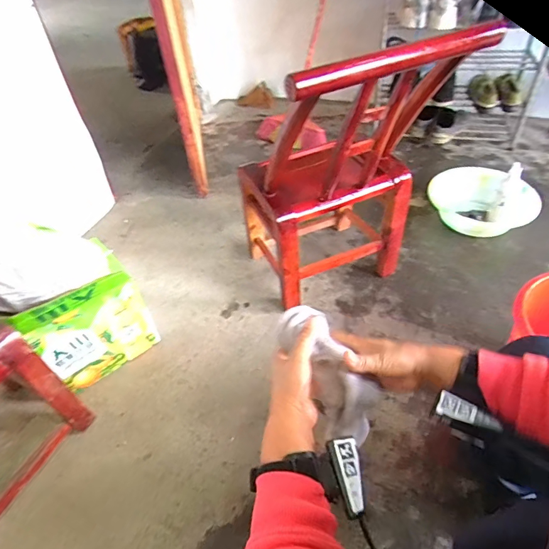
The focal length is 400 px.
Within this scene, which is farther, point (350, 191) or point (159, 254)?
point (159, 254)

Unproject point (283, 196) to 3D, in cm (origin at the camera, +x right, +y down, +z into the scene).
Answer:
(2.3, -19.6, 99.3)

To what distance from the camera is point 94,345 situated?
98.5 centimetres

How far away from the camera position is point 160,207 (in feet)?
5.336

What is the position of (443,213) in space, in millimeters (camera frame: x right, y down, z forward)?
(541, -194, 1274)

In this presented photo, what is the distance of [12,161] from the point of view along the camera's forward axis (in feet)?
4.516

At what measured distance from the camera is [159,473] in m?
0.883

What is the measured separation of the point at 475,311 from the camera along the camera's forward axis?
1.109 metres

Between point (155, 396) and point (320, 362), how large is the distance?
67.4cm

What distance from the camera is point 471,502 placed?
0.792m

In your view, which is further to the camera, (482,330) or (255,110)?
(255,110)

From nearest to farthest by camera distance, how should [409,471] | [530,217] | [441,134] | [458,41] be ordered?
[458,41] < [409,471] < [530,217] < [441,134]

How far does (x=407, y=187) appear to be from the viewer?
100.8cm

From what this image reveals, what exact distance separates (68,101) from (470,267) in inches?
56.16

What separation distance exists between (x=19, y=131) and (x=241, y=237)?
2.738 feet

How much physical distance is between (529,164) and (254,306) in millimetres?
1085

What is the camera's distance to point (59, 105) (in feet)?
4.456

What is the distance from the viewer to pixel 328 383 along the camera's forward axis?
1.561ft

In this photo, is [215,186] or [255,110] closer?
[215,186]

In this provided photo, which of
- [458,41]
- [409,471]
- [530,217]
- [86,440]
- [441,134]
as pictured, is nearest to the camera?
[458,41]

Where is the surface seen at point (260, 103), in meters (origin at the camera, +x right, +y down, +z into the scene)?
(-0.077, -0.923, 2.150)

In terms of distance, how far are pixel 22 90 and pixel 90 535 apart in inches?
51.59

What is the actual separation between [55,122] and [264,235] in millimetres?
849
